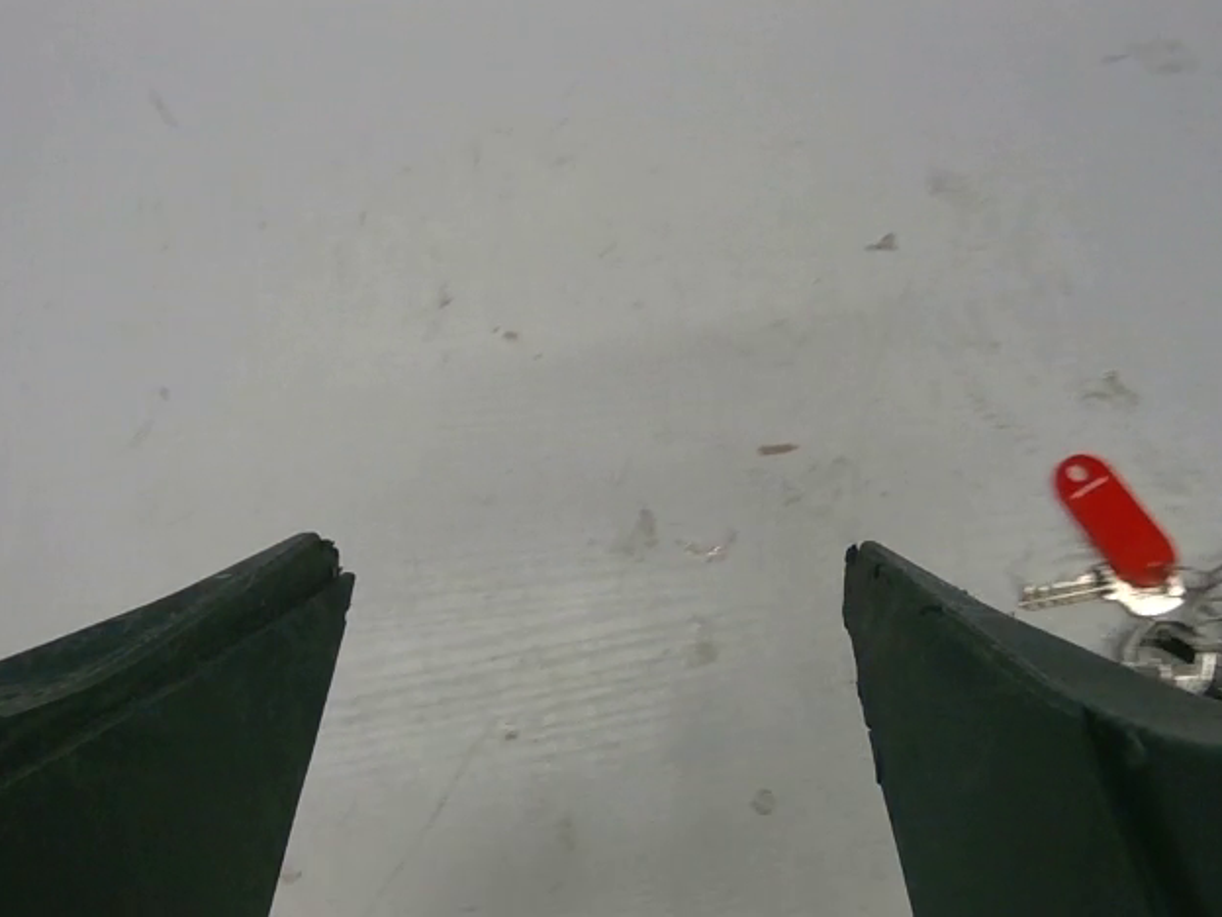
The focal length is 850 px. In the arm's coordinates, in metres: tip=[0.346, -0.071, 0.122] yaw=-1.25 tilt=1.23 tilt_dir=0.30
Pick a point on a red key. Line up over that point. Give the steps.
Red key: pixel (1121, 530)
Where the gripper would land: (580, 642)
Error right in the image ≈ 0.179 m
Error up in the image ≈ 0.040 m
Image right, in the arm's axes = (cos(yaw), sin(yaw)) = (cos(-1.25), sin(-1.25)) = (0.315, -0.949)
Image up, in the arm's axes = (-sin(yaw), cos(yaw)) = (0.949, 0.315)
Move = error right × image right + error up × image up = 0.179 × (0.315, -0.949) + 0.040 × (0.949, 0.315) = (0.094, -0.157) m
New position = tip + move = (0.346, -0.071) + (0.094, -0.157) = (0.440, -0.228) m
Distance to move = √(0.094² + (-0.157)²) = 0.183 m
Lined up before moving (within 0.02 m)? 0.183 ≥ 0.02, so no
